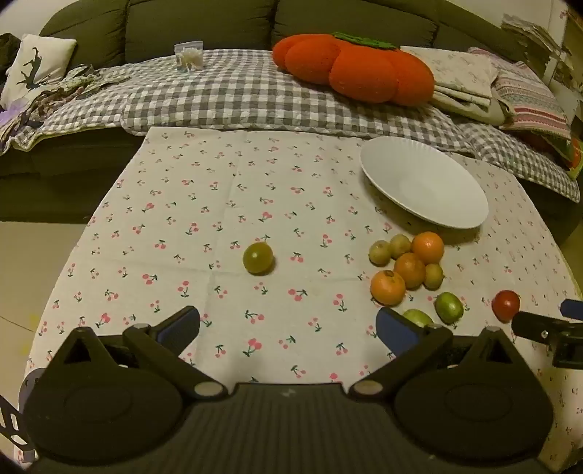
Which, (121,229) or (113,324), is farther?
(121,229)

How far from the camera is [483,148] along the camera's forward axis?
49.6 centimetres

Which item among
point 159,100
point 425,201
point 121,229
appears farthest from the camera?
point 159,100

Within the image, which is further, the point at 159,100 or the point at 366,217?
the point at 159,100

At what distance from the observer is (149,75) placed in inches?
22.78

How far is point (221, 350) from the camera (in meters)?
0.217

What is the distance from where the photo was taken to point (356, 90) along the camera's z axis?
0.420m

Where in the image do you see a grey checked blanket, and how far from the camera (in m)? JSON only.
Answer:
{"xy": [226, 91], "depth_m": 0.436}

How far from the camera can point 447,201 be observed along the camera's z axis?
36.6cm

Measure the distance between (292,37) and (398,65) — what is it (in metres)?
0.235

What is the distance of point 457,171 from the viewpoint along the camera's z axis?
1.255 ft

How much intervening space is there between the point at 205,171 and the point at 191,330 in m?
0.298

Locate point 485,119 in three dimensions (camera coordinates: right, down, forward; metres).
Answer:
(0.538, -0.343, 0.537)

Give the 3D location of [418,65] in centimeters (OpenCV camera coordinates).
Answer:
(27.1, -37.2, 42.5)

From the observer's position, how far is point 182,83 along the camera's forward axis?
1.451 ft

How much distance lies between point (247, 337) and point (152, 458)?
0.198 meters

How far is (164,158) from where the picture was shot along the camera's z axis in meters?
0.390

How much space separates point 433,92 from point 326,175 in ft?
1.114
